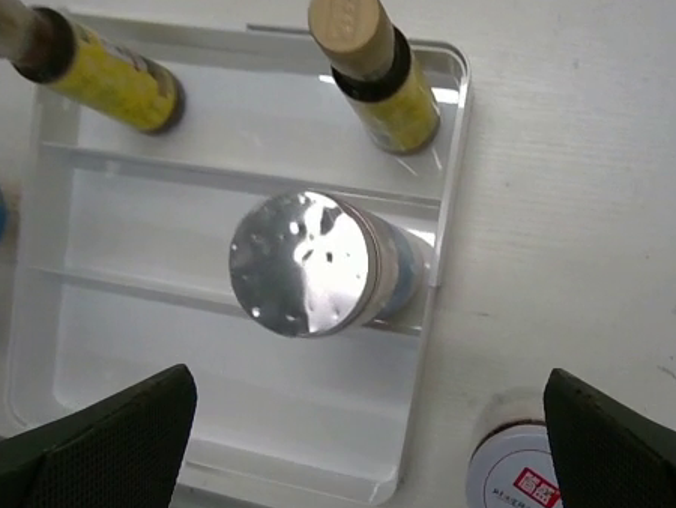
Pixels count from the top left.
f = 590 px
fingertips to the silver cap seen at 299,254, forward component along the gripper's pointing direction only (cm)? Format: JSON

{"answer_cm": 8}

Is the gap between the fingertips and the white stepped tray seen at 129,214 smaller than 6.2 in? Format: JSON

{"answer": false}

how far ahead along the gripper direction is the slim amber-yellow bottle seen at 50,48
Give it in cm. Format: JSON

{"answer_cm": 19}

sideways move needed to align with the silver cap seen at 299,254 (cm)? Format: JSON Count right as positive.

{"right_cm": -3}

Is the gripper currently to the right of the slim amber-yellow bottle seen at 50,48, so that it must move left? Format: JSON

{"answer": true}

